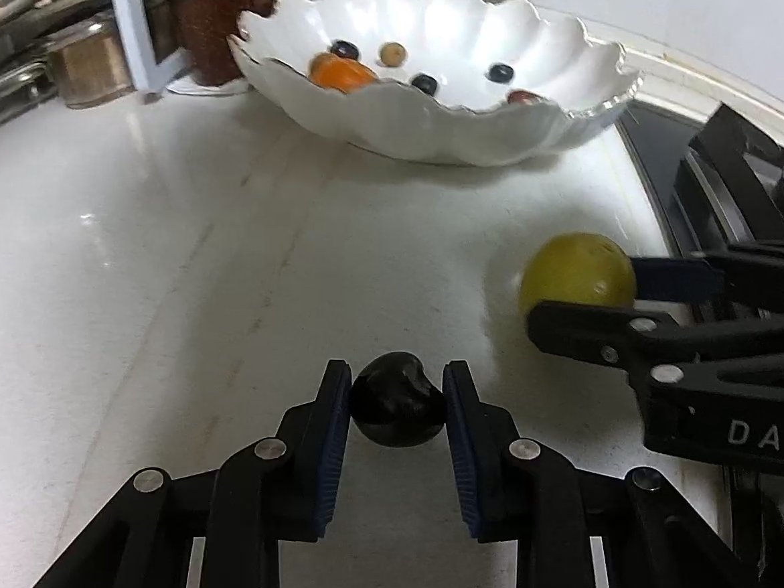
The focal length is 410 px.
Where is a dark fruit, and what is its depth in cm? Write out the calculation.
Position in the image: (395, 406)
Edges: (368, 364), (422, 443)
Apparent span = √((422 - 368)² + (443 - 364)²) = 96 px
True span ≈ 2.8 cm
Depth = focal length × true span / apparent span = 410 × 2.8 / 96 = 12.0 cm
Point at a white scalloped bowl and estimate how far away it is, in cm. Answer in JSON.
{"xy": [454, 34], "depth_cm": 34.6}
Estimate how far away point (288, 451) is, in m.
0.075
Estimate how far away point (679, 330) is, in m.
0.086
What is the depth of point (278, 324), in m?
0.166
